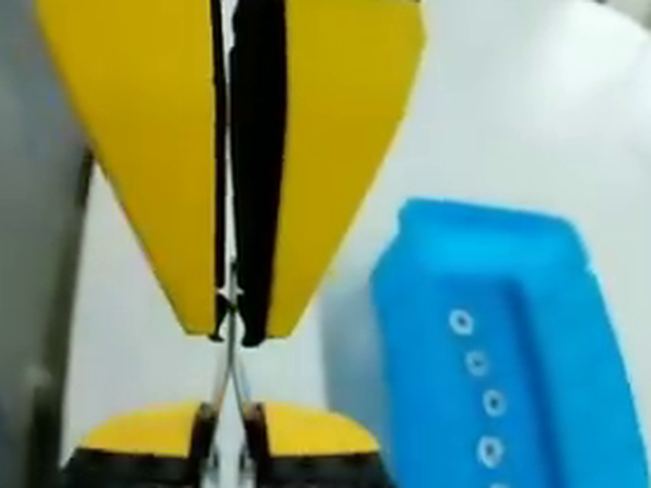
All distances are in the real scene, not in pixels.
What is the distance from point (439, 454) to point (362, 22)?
6.50 inches

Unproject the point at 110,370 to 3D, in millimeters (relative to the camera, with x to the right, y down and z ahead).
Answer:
(-87, 56, 190)

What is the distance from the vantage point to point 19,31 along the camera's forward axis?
19.2cm

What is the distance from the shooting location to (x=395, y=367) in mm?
225

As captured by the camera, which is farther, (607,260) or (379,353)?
(607,260)

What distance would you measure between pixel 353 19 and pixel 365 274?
0.685 ft

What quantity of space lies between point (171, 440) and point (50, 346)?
0.16 metres

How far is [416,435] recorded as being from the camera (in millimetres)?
197

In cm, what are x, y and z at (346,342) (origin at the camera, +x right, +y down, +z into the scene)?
(1.1, 4.8, 23.8)

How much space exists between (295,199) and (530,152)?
1.254ft

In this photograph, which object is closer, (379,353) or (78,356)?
(78,356)

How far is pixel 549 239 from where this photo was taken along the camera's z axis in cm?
27.0

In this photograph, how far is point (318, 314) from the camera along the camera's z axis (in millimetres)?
242

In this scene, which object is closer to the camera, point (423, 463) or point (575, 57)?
point (423, 463)

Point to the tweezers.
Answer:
[227,370]

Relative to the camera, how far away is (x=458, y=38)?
48.0 centimetres

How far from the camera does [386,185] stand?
1.014 ft

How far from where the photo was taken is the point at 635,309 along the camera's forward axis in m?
0.33
